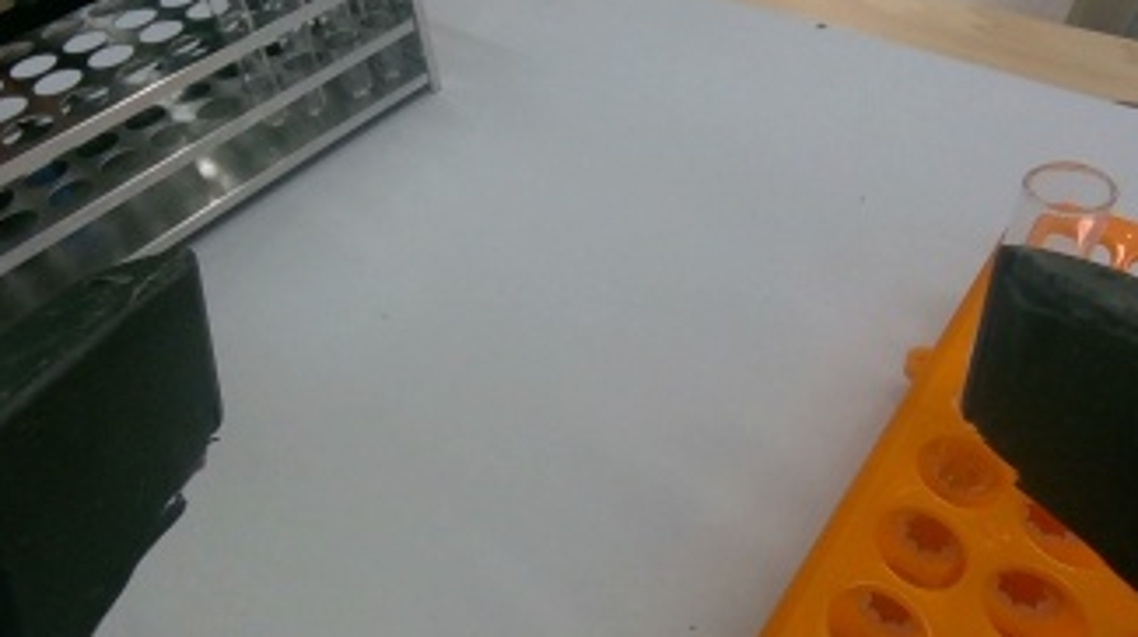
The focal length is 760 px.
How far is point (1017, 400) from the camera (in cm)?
7.8
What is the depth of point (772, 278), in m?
0.286
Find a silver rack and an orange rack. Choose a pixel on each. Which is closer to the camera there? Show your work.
Silver rack: at (173, 131), depth ≈ 32.2 cm
Orange rack: at (954, 603), depth ≈ 15.3 cm
Depths: 15.3 < 32.2
Answer: orange rack
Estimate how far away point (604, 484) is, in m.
0.233
